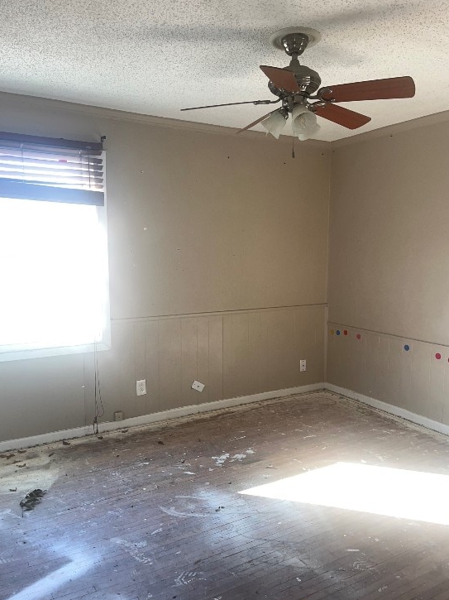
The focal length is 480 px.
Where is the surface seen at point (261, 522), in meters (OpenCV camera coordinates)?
(0.21, 1.23, 2.63)

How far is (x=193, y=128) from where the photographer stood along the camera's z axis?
4.12 metres

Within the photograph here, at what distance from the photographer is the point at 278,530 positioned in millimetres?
2553

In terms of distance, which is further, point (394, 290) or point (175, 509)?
point (394, 290)

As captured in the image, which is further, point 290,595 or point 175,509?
point 175,509

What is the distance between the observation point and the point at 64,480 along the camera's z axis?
3.07m

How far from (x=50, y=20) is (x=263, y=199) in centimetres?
262

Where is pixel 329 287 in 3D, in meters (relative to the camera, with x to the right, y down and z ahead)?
(1.10, -0.13, 5.02)

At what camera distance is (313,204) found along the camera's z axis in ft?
16.0

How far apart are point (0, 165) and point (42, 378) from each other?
5.15 ft

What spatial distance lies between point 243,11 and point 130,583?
2.64 metres

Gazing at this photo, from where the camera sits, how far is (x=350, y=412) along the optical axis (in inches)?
173

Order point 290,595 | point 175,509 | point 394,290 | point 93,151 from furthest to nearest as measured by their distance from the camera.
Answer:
point 394,290, point 93,151, point 175,509, point 290,595

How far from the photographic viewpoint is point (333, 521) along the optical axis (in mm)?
2634

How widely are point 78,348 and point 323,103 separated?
2.50 meters

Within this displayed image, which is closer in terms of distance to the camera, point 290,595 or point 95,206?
point 290,595

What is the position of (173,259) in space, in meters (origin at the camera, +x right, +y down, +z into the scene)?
(-0.44, -0.35, 4.12)

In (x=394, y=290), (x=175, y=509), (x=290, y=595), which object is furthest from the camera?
(x=394, y=290)

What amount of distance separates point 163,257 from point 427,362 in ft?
7.86

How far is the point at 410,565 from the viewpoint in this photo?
89.4 inches

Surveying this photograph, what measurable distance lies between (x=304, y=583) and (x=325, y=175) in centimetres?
383

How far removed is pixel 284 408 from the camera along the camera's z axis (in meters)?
4.48

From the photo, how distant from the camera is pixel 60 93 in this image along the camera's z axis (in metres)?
3.38
